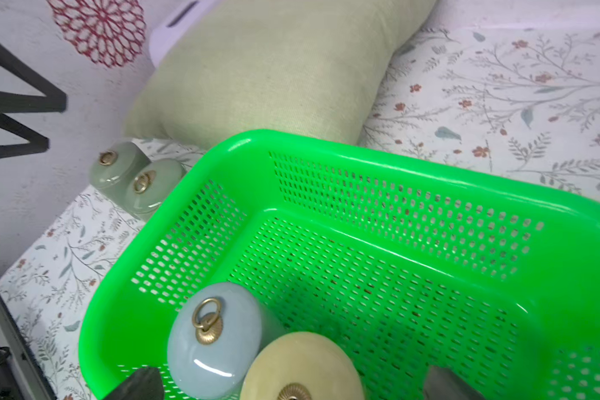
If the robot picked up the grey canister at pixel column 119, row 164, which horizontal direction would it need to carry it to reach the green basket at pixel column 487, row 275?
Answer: right
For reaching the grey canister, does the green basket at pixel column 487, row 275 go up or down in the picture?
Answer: up
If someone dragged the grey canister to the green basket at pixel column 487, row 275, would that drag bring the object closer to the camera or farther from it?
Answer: closer
